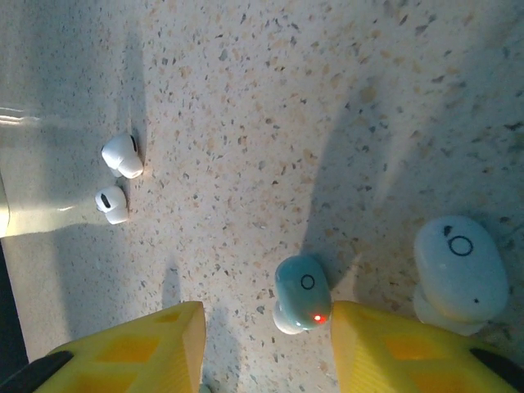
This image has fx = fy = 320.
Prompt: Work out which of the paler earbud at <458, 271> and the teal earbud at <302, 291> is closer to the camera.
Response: the paler earbud

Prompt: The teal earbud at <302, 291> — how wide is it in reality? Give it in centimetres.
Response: 1.6 cm

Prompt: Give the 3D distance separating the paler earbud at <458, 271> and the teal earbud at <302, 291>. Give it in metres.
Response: 0.040 m

